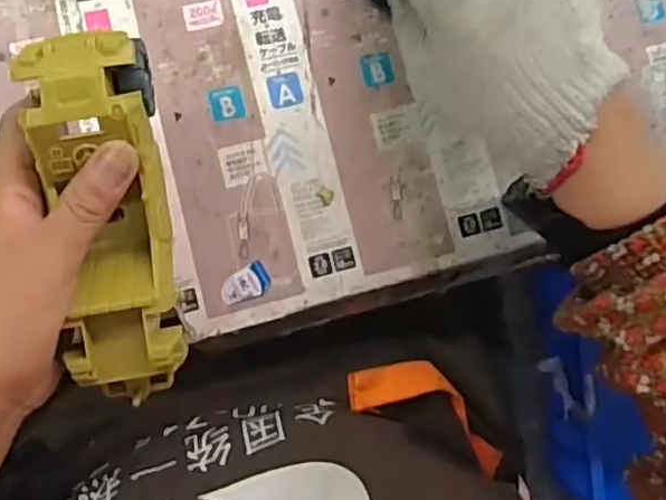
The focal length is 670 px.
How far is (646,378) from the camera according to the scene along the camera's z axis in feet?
1.094

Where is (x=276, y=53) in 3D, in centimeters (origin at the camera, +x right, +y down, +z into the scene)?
(-3.5, -12.0, 38.8)

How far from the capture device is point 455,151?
1.369ft

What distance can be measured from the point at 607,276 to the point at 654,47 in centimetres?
19.8

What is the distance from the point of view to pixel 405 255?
0.412 m

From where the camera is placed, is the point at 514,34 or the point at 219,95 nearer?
the point at 514,34

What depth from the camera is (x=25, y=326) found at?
269 mm

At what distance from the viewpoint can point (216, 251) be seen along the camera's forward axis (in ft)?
1.265

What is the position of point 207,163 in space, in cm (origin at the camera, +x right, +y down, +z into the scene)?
(-7.5, -5.2, 38.3)

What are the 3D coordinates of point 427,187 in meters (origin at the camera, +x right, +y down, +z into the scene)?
(0.055, -0.041, 0.414)

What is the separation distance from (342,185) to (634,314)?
0.165 meters

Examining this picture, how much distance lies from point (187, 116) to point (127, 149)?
0.344 feet

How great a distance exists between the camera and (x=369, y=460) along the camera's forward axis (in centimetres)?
32.5

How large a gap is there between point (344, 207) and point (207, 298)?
0.319ft

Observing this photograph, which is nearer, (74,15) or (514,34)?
(514,34)

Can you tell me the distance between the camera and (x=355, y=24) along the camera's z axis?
1.314 ft

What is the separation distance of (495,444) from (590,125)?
262 millimetres

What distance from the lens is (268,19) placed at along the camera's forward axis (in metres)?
0.386

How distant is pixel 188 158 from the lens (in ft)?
1.246

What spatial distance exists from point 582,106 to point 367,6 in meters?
0.159
